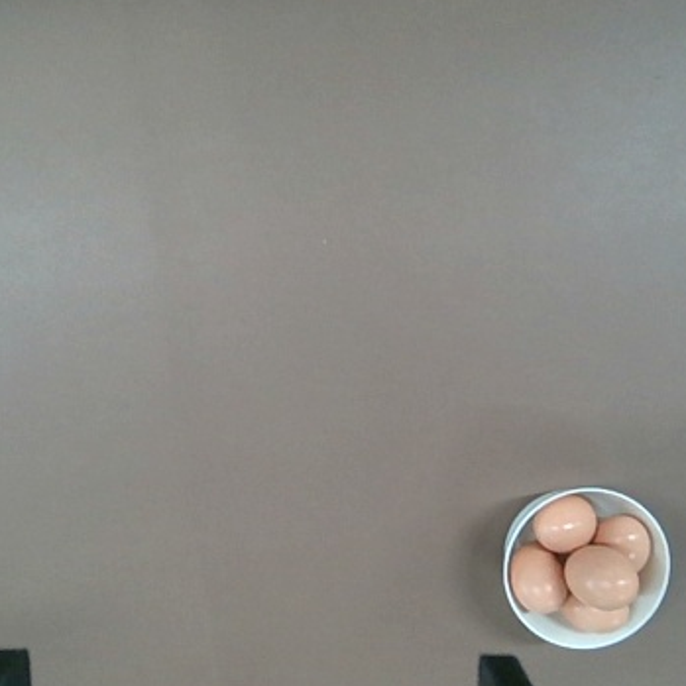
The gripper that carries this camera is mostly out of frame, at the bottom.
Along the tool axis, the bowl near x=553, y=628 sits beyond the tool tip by 36.4 cm.
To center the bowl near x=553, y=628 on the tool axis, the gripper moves 18.8 cm to the right and 15.2 cm down.
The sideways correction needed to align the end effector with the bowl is 18.8 cm to the right.
